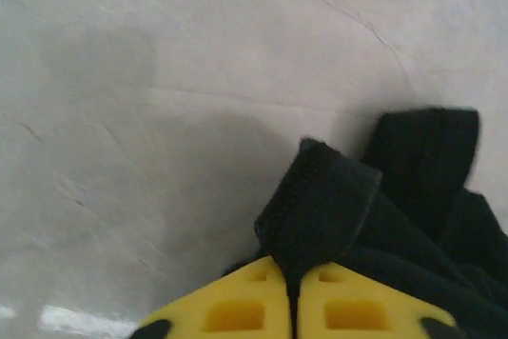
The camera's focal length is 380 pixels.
How much should the hand move in the plane normal to the approach direction to point right at the shirt at pixel <321, 204>? Give it in mm. Use signs: + is right and up.
Answer:
6, 20
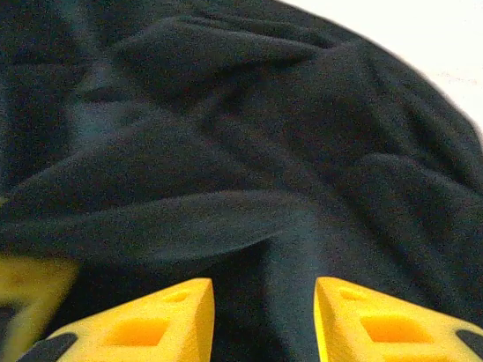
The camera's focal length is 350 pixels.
How much should the hand move in the plane normal to the approach direction to point right at the shirt at pixel <244, 129>? Give it in mm. Count right and up as positive.
Answer:
-9, 11
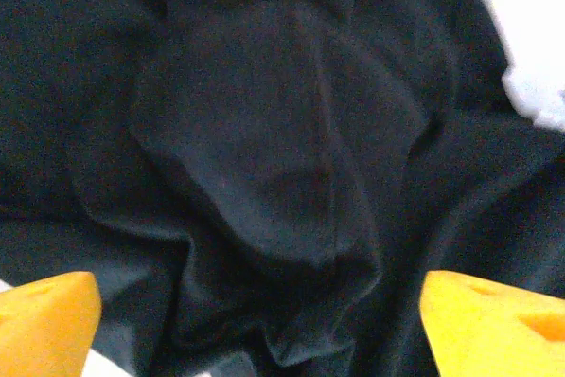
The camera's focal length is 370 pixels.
How much should the hand move in the plane normal to the approach direction to point right at the t-shirt at pixel <272, 131>? Give it in mm. Use signs: + is right and up.
Answer:
6, 10
